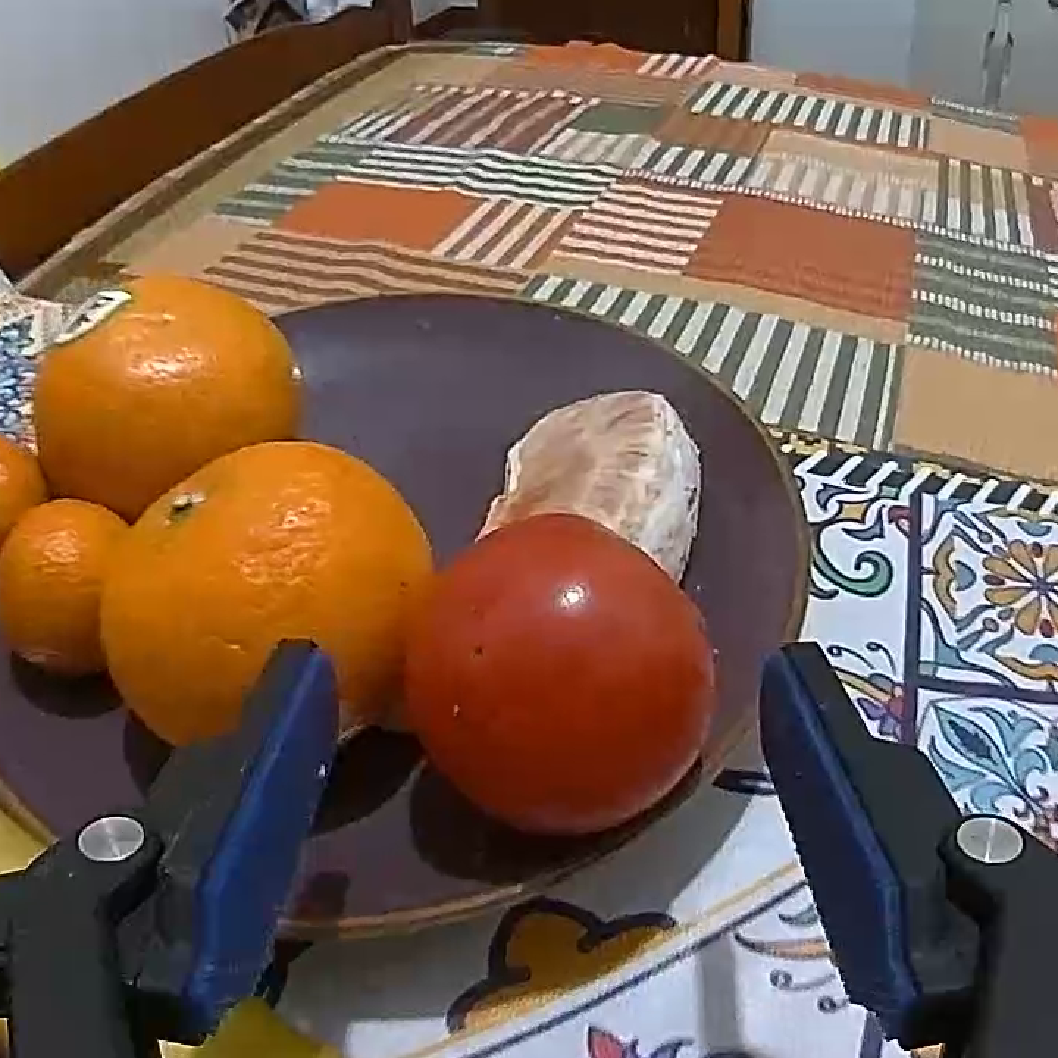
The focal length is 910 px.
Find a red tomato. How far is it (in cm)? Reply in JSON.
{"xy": [556, 659], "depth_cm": 12.3}
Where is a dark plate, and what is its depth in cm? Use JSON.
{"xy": [425, 387], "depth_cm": 25.7}
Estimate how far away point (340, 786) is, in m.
0.16
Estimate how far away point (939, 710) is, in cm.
17.9
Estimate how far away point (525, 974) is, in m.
0.14
